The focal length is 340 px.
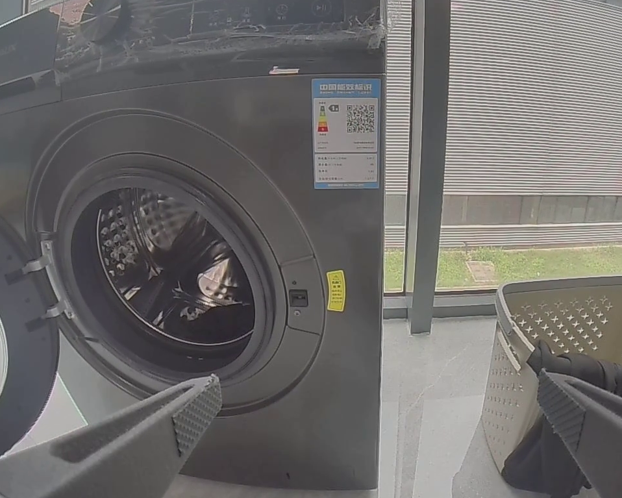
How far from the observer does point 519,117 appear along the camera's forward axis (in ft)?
2.710

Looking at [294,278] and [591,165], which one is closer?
[294,278]

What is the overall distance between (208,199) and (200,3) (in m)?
0.205

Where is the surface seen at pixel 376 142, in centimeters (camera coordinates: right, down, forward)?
(6.3, -10.4, 31.6)

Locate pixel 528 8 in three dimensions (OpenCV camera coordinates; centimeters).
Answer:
(59.7, -68.0, 68.0)

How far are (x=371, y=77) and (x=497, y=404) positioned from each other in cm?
63.9

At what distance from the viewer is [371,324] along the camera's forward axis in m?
0.407

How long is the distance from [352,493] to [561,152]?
1.086 meters

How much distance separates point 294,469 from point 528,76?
3.705ft

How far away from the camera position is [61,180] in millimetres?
398

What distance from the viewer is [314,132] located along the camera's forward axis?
320 mm

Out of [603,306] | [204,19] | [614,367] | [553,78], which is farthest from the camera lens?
[553,78]

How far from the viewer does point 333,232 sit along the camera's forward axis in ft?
1.187

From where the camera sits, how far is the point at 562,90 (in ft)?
2.504

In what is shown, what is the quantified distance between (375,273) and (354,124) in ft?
0.540

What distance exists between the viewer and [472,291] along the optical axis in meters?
1.092

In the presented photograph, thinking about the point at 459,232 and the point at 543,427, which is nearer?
the point at 543,427

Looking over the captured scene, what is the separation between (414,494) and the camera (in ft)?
1.859

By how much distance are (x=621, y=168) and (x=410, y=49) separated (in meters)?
0.846

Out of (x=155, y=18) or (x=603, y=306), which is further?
(x=603, y=306)

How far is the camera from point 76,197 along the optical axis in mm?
401

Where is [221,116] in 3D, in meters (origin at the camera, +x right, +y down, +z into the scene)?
(-0.094, -0.131, 0.327)

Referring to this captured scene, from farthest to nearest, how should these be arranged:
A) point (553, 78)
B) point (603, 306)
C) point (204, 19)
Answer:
point (553, 78) > point (603, 306) > point (204, 19)
